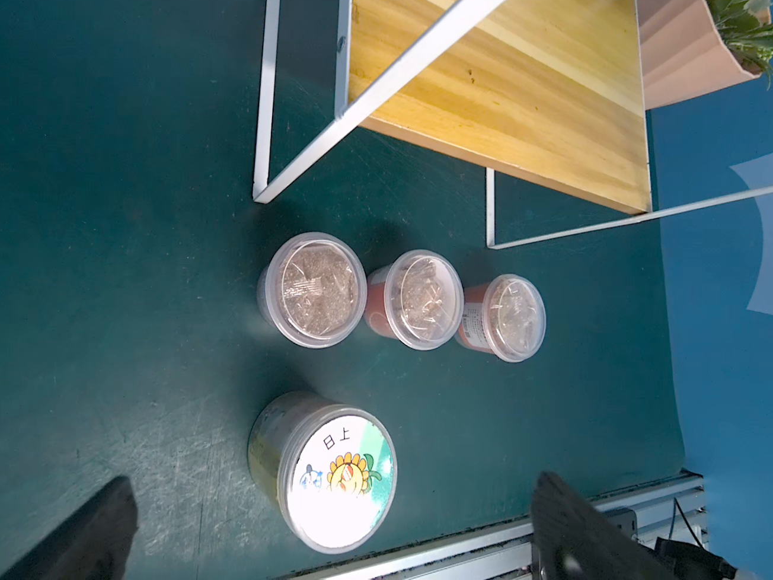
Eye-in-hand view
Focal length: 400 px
Tell me how to nudge the arm so it's aiming right at the sunflower lid. (Unit: cm)
0.6 cm right and 14.7 cm down
How far is it, along the gripper's heading, from the fingertips to the sunflower lid, in cm?
10.1 cm
